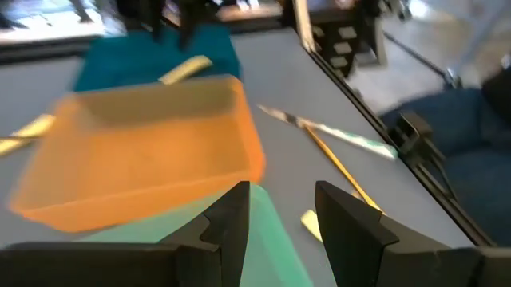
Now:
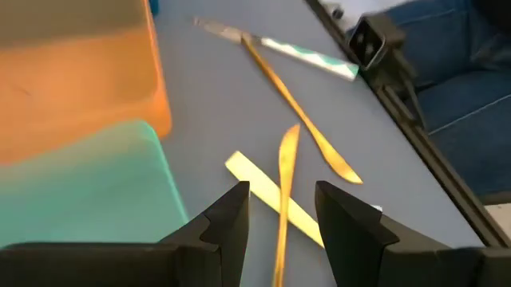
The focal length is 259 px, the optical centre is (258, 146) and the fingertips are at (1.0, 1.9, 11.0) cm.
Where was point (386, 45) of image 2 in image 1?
[418, 135]
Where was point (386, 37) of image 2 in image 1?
[417, 128]
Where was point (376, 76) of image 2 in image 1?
[411, 158]
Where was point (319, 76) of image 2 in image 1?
[367, 156]
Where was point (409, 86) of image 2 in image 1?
[440, 166]
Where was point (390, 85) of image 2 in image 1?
[423, 165]
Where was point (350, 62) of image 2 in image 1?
[388, 144]
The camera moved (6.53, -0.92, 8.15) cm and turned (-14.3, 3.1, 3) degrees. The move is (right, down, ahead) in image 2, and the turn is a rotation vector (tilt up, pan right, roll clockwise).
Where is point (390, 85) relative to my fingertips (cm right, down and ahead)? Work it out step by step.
Same point in image 1: (423, 165)
Lens distortion: small, but the shift is too small to rely on once the turn is undone
Depth ≈ 27.7 cm
Right of the camera = (x - centre x) · depth / focal length = (390 - 258) · 27.7 / 259 = 14.1 cm
Down from the camera = (y - centre y) · depth / focal length = (85 - 146) · 27.7 / 259 = -6.5 cm
From the fingertips = (right, down, depth) - fingertips = (14.1, -6.5, 27.7) - (1.0, 1.9, 11.0) = (13.1, -8.4, 16.7) cm
Between the fingers? no
